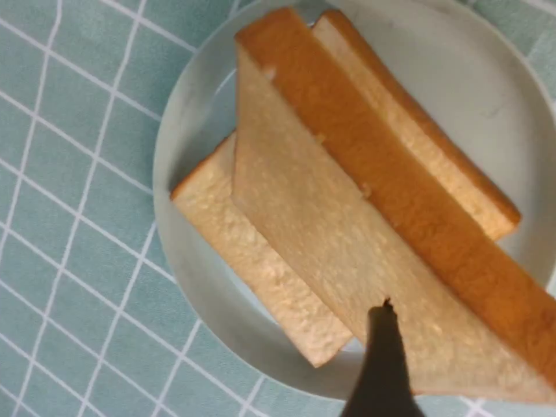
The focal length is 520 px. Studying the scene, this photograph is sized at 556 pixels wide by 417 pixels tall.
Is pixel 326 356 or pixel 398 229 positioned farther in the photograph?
pixel 326 356

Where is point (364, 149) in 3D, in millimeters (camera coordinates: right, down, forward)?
(18, -12, 109)

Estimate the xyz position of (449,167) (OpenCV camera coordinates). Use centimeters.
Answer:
(6.9, -1.6, 20.9)

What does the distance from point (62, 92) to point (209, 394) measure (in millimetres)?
196

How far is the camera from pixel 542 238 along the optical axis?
210 mm

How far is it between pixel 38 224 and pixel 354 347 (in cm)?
21.6

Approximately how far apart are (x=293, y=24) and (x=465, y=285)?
6.6 centimetres

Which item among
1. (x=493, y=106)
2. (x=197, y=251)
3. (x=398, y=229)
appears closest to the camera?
(x=398, y=229)

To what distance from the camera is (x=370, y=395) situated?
8.2 centimetres

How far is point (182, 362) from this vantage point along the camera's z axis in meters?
0.320

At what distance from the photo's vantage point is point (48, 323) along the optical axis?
359mm

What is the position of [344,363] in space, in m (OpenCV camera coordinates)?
(0.034, 0.078, 0.261)

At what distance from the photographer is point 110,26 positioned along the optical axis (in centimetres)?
28.5

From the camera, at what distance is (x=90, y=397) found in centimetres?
35.9

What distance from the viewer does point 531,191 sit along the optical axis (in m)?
0.212

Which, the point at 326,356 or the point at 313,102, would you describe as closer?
the point at 313,102

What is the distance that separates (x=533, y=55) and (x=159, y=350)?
0.258 m

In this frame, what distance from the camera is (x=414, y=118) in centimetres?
21.3

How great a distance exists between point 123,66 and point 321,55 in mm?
200

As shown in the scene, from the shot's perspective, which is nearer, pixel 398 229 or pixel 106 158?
pixel 398 229

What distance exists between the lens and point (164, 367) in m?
0.327

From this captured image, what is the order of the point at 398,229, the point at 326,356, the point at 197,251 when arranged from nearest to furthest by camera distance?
the point at 398,229 < the point at 326,356 < the point at 197,251

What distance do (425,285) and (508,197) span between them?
0.416ft
